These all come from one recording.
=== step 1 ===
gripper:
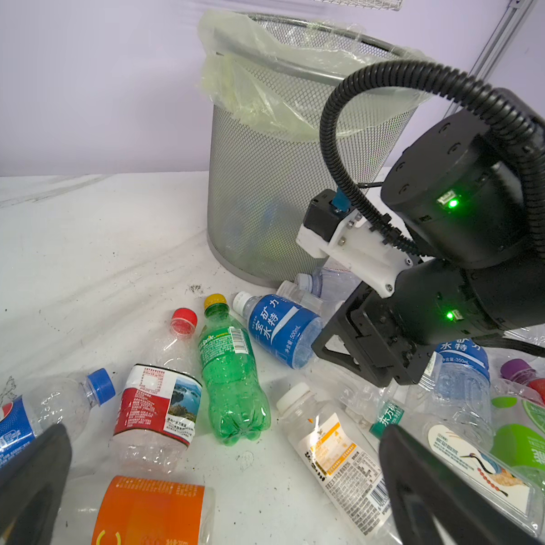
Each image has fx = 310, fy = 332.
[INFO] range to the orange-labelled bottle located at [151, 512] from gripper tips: 0.19 meters
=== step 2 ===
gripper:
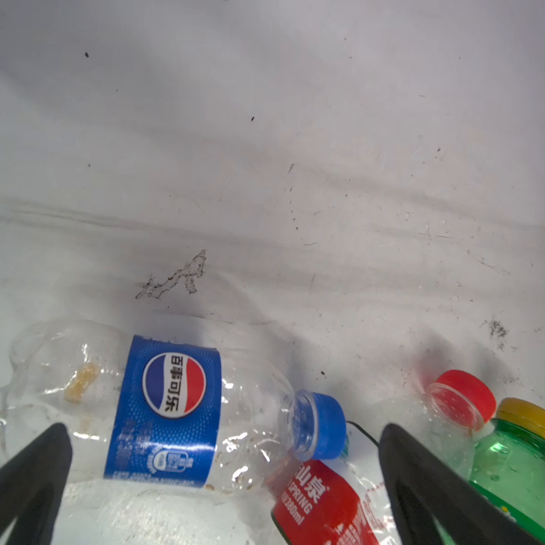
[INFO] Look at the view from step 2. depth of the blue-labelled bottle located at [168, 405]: 0.13 meters
